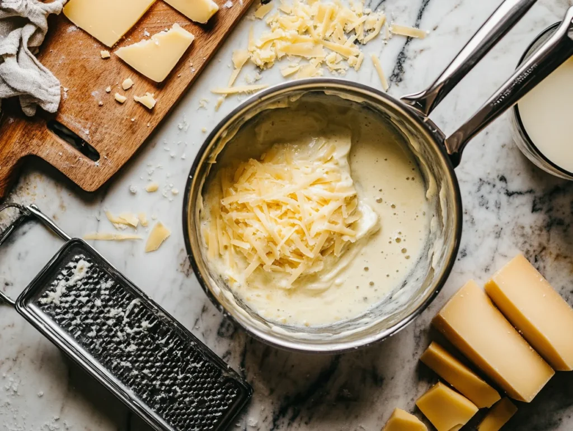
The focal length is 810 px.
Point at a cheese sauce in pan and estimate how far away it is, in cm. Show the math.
Location: (374, 226)
Opposite edges: (317, 324), (344, 109)
Span in pixels = √((344 − 317)² + (324 − 109)²) = 217 px
Real span ≈ 14.0 cm
Distance = focal length × real span / span in pixels = 810 × 14.0 / 217 = 52.3 cm
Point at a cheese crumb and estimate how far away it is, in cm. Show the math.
Location: (111, 236)
Opposite edges: (84, 236), (141, 237)
Span in pixels = √((141 − 84)² + (237 − 236)²) = 57 px
Real span ≈ 3.9 cm
Distance = focal length × real span / span in pixels = 810 × 3.9 / 57 = 55.4 cm
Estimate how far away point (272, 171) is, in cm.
51.5
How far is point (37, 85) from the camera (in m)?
0.528
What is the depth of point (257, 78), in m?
0.543
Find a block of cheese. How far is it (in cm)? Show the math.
Location: (493, 342)
Opposite edges: (450, 299), (539, 391)
Span in pixels = √((539 − 450)² + (391 − 299)²) = 128 px
Real span ≈ 8.3 cm
Distance = focal length × real span / span in pixels = 810 × 8.3 / 128 = 52.5 cm
